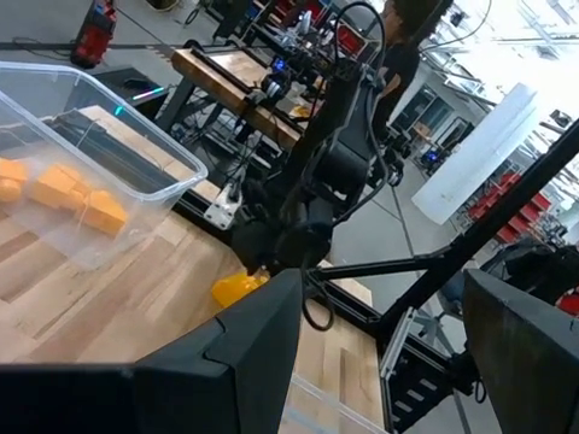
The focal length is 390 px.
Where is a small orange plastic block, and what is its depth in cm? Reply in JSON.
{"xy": [104, 216], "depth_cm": 46.9}
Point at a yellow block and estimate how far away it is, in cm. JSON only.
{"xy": [241, 283], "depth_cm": 62.8}
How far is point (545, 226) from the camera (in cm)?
492.0
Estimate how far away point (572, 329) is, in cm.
7.1
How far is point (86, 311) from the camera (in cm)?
46.4
